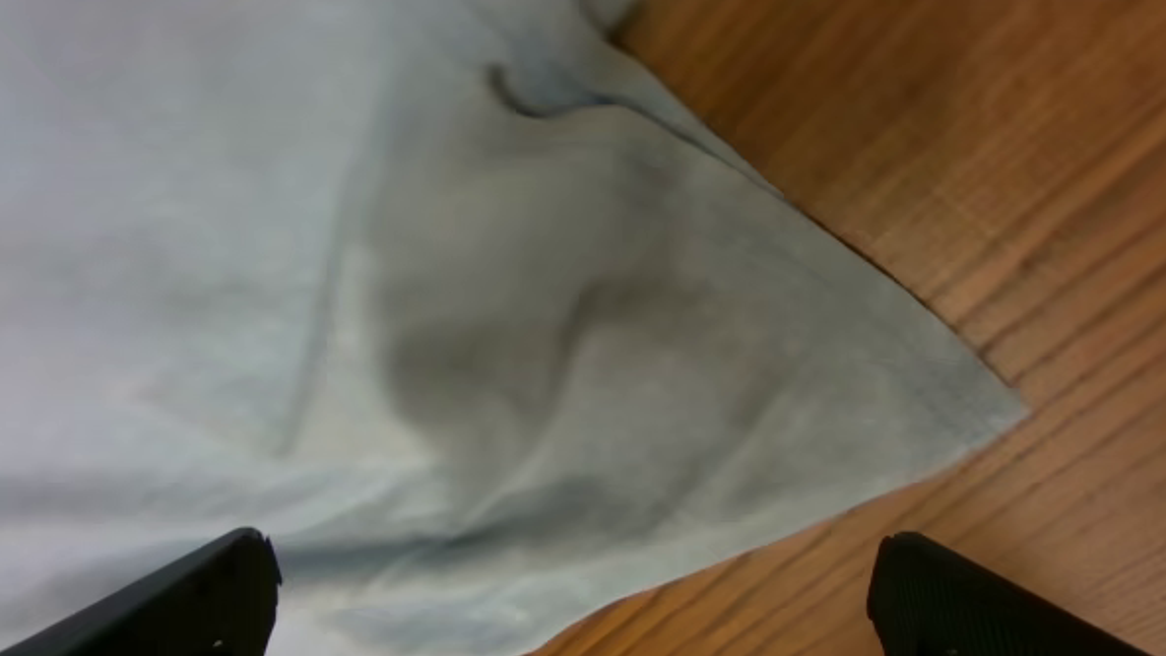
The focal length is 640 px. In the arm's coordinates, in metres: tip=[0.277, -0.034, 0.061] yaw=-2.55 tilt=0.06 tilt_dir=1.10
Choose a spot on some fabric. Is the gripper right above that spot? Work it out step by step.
Fabric: at (396, 310)
Going straight down, the gripper lands at: (591, 340)
Error right in the image ≈ -0.050 m
Error up in the image ≈ 0.007 m
Image right, in the arm's axes = (cos(yaw), sin(yaw)) = (cos(-2.55), sin(-2.55)) = (-0.830, -0.558)
Image up, in the arm's axes = (-sin(yaw), cos(yaw)) = (0.558, -0.830)
Move = error right · image right + error up · image up = -0.050 · (-0.830, -0.558) + 0.007 · (0.558, -0.830) = (0.045, 0.022) m
Goal = tip + move = (0.277, -0.034) + (0.045, 0.022) = (0.322, -0.012) m
Length of the move = √(0.045² + 0.022²) = 0.050 m
Lined up (within 0.02 m)? 0.050 ≥ 0.02, so no
